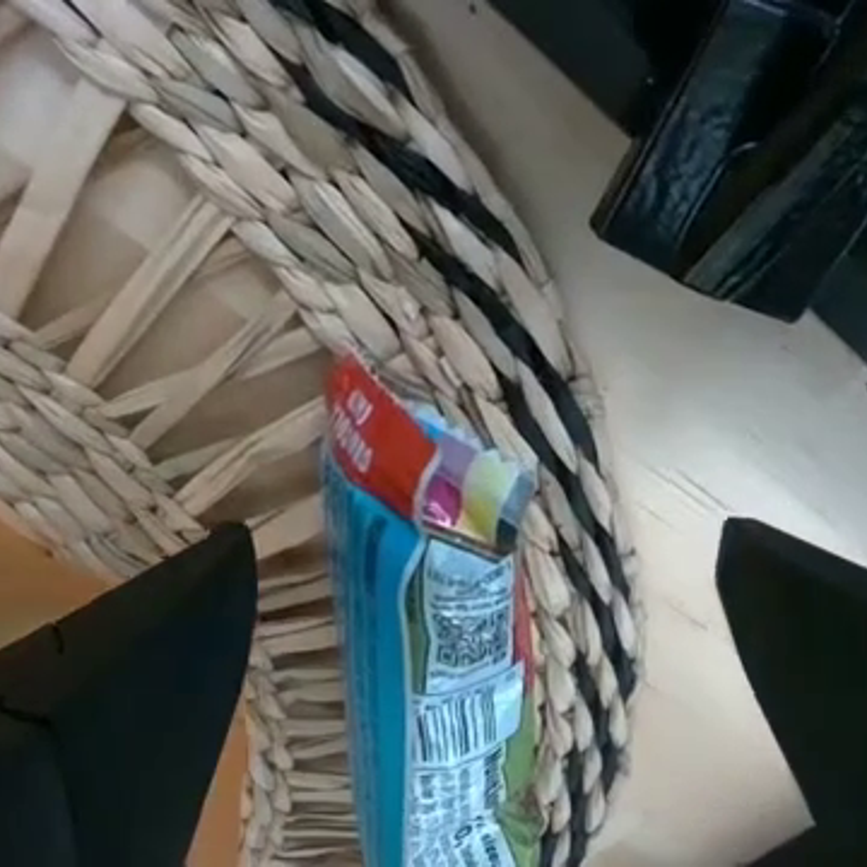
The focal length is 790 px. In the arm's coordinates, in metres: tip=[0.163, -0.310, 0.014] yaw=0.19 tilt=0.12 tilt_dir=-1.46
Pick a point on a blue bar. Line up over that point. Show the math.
Blue bar: at (434, 651)
Spot straight below the gripper: (509, 559)
Gap right in the image ≈ -0.011 m
Gap up in the image ≈ -0.003 m
Image right, in the arm's axes = (cos(yaw), sin(yaw)) = (cos(0.19), sin(0.19)) = (0.982, 0.189)
Image up, in the arm's axes = (-sin(yaw), cos(yaw)) = (-0.189, 0.982)
Move = gap right · image right + gap up · image up = -0.011 · (0.982, 0.189) + (-0.003) · (-0.189, 0.982) = (-0.010, -0.005) m
Target = tip + move = (0.163, -0.310) + (-0.010, -0.005) = (0.153, -0.315) m
Distance to move = √((-0.010)² + (-0.005)²) = 0.011 m
Already lined up (within 0.02 m)? 0.011 < 0.02, so yes
